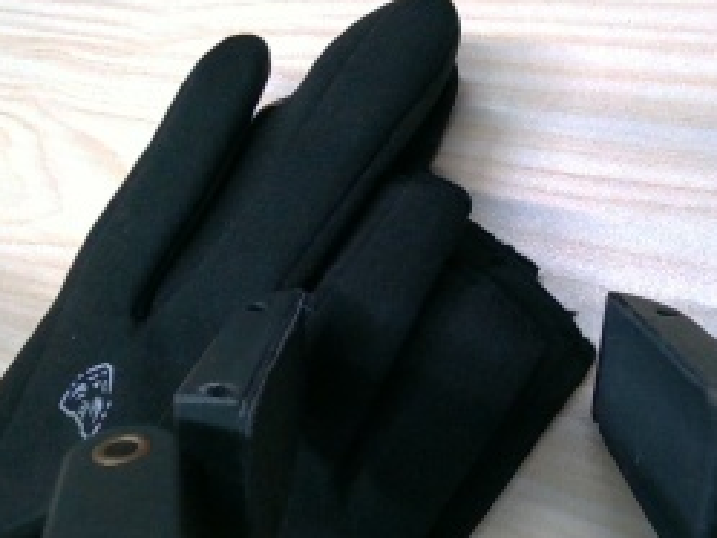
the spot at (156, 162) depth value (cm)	13.3
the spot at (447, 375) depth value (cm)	9.6
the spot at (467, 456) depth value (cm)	9.5
